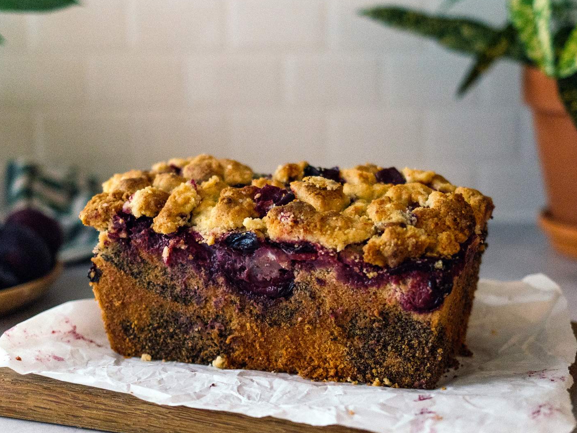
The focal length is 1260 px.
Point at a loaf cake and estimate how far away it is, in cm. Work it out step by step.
Position in the image: (288, 267)
Endpoints: (95, 256), (477, 278)
Span in the image = √((477 - 95)² + (278 - 256)²) = 383 px
Actual span ≈ 22.4 cm
Distance from the camera = focal length · actual span / span in the image = 1260 · 22.4 / 383 = 73.7 cm
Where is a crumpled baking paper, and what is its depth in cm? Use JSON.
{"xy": [454, 415], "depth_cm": 67.3}
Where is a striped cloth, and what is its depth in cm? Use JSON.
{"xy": [43, 199], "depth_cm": 107.7}
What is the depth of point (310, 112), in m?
1.107
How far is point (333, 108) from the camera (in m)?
1.103
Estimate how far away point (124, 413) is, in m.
0.701
